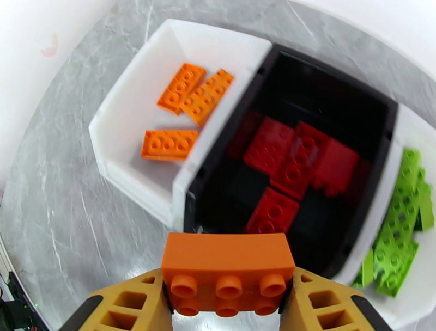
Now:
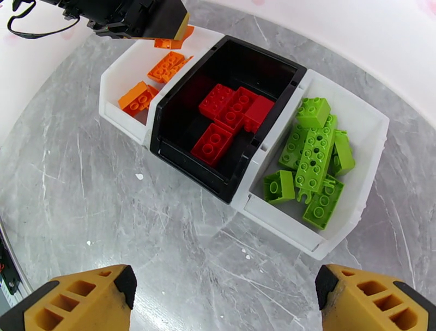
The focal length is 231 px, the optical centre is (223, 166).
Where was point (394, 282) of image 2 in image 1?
on the gripper
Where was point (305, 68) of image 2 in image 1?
[395, 104]
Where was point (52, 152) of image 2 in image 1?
[56, 213]
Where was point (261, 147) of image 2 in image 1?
[355, 255]
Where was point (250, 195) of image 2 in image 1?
hidden
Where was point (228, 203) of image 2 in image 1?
hidden
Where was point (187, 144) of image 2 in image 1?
[234, 215]
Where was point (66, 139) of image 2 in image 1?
[69, 197]
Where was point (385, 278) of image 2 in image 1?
on the gripper
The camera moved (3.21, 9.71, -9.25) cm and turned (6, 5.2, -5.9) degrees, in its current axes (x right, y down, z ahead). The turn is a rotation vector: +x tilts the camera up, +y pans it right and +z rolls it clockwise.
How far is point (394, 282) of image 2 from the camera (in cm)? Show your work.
In image 1: it moves with the camera, so can't triangulate
Estimated depth ≈ 5.8 cm
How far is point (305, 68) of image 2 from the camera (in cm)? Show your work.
In image 1: (395, 104)
Lens distortion: too large to triangulate
Estimated depth ≈ 24.5 cm
